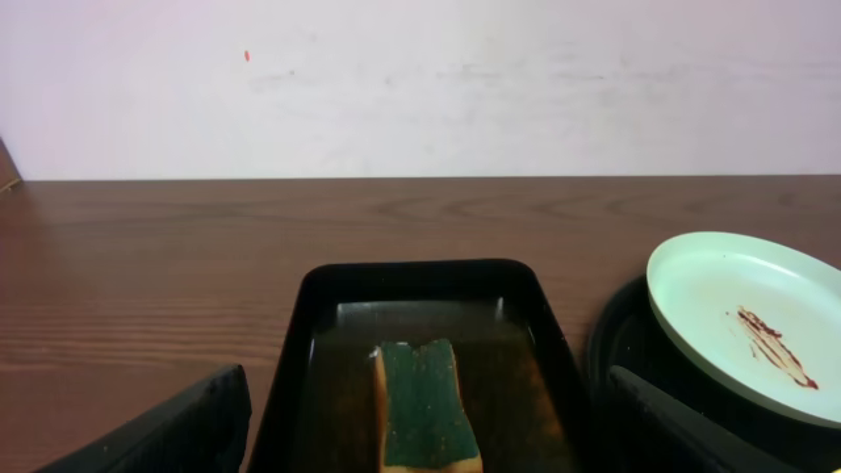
What's the forward offset of the back plate at pixel column 749, row 330 from the fingertips along the tool axis?
1. 19 centimeters 2. 9 centimeters
1. 19 centimeters
How far left/right must the TCP travel to sit in line with the back plate at pixel column 749, row 330?
1. left: 25 centimeters 2. right: 25 centimeters
2. right: 25 centimeters
